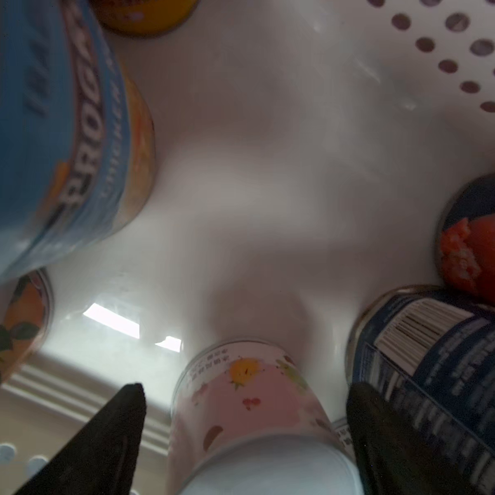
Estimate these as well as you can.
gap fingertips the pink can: 0.6 inches
